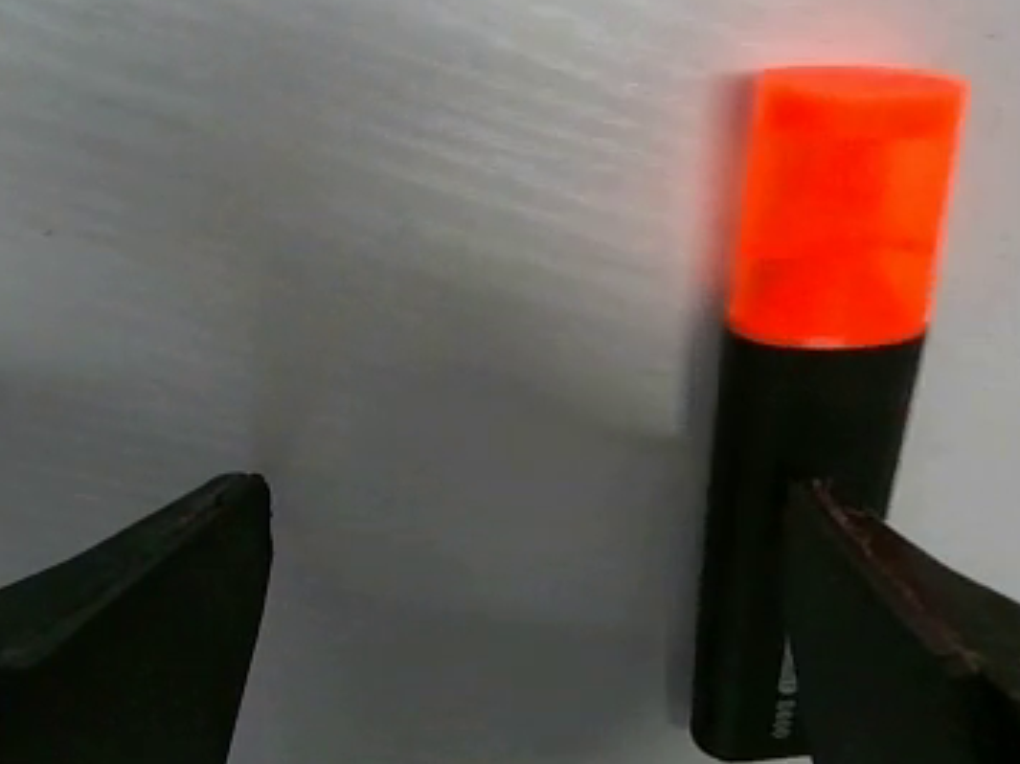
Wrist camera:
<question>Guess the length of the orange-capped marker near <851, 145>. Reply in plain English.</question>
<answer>The maximum extent of the orange-capped marker near <851, 145> is roughly 3 cm.</answer>
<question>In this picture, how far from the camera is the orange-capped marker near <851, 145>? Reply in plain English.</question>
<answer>The z-distance from the camera to the orange-capped marker near <851, 145> is 13 cm.</answer>
